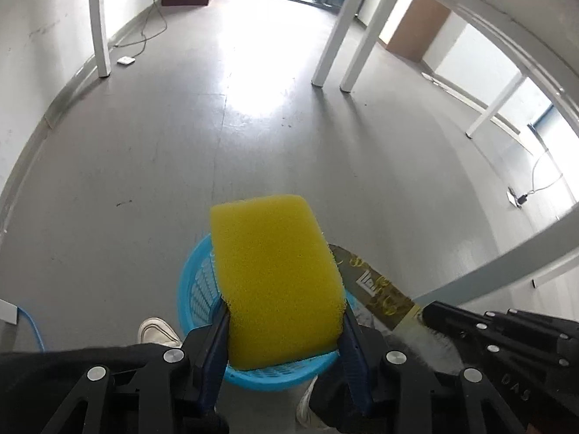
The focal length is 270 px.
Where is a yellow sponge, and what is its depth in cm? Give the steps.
Location: (277, 273)
Edge pixels: (220, 289), (338, 270)
Span in pixels = √((338 - 220)² + (289 - 270)²) = 120 px
Actual span ≈ 5.4 cm
Depth = focal length · actual span / span in pixels = 270 · 5.4 / 120 = 12.2 cm
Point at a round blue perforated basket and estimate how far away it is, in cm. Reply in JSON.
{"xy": [197, 295], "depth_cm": 40.6}
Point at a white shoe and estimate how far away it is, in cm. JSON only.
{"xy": [153, 330], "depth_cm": 46.9}
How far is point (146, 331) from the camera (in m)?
0.466
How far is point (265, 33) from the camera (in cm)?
126.5
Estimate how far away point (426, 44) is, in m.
1.605
